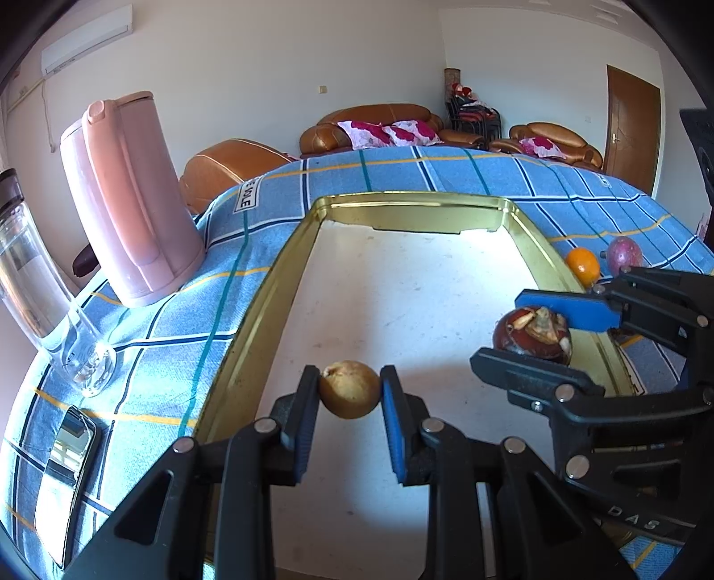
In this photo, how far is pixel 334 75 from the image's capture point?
80.51 inches

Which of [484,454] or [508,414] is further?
[508,414]

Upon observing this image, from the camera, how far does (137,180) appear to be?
0.176 metres

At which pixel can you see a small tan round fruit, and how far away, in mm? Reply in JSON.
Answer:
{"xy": [350, 389], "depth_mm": 101}

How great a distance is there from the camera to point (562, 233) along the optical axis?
251 mm

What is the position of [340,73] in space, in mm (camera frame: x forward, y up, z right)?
(2069, 2403, -93)

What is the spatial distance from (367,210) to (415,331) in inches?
5.56

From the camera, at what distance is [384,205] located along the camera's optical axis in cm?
25.2

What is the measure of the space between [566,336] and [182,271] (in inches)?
13.11

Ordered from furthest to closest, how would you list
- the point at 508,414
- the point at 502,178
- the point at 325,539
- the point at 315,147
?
the point at 315,147, the point at 502,178, the point at 508,414, the point at 325,539

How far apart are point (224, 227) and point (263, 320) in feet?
0.710

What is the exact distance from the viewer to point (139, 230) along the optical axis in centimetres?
16.8

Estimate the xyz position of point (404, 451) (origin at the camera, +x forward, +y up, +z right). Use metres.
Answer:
(0.070, -0.042, 0.016)

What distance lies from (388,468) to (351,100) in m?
3.169

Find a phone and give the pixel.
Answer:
[67, 468]

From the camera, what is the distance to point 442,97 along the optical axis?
3.053 meters

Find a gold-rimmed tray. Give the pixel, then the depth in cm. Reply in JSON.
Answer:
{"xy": [285, 263], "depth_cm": 18.4}

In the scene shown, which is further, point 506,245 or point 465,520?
point 506,245

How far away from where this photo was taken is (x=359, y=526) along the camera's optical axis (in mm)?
91

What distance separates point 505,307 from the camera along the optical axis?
0.585 ft
